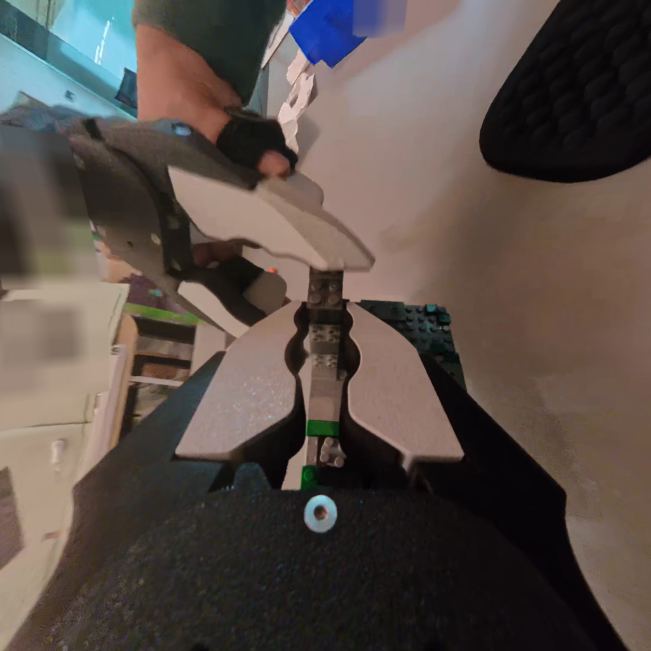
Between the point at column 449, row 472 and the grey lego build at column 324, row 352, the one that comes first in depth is the point at column 449, row 472.
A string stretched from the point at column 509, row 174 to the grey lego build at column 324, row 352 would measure 21.9 cm.
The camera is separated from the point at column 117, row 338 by 36.7 cm.
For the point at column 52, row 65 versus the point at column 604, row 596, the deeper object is the point at column 52, row 65.
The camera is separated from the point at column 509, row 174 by 22.6 cm.
